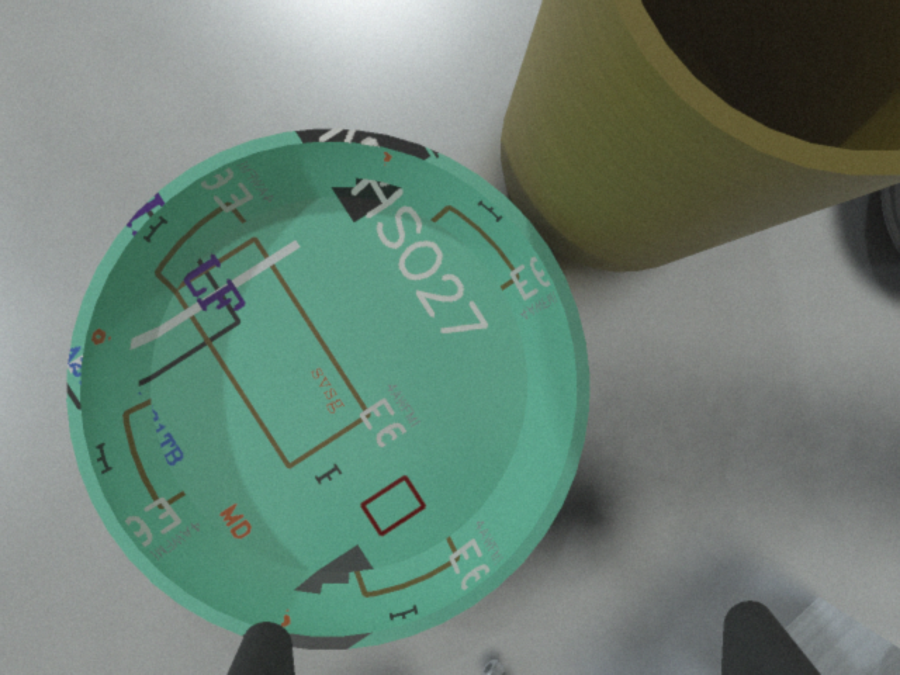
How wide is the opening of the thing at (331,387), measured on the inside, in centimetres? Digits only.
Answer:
11.8
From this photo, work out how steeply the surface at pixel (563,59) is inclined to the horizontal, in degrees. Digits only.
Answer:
90
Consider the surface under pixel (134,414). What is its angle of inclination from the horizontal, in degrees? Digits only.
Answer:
51
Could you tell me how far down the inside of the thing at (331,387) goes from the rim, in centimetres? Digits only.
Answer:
1.7
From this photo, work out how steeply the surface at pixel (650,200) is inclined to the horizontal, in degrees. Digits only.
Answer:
90
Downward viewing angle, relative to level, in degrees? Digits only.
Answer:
88
